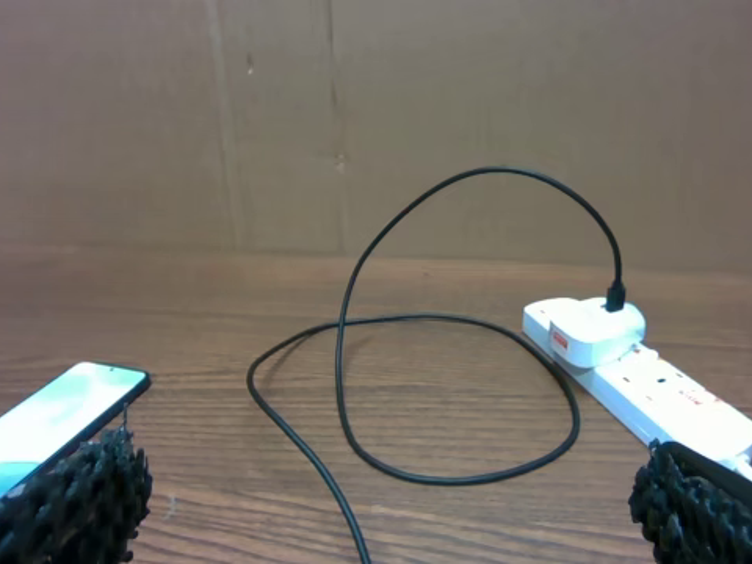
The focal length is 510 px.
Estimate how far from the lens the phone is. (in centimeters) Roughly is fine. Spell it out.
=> Thirty-five centimetres.
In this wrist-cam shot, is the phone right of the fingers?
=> No.
